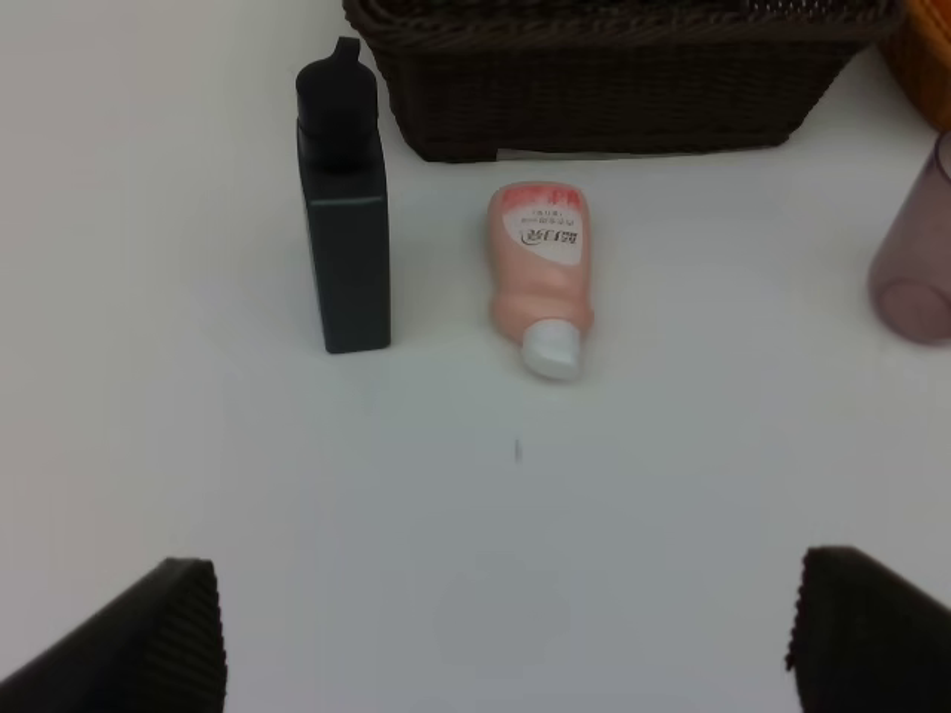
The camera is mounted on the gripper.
the bottle at [345, 223] tip-to-tip length:
14.1 cm
the bottle at [345, 223] width estimate:
3.3 cm
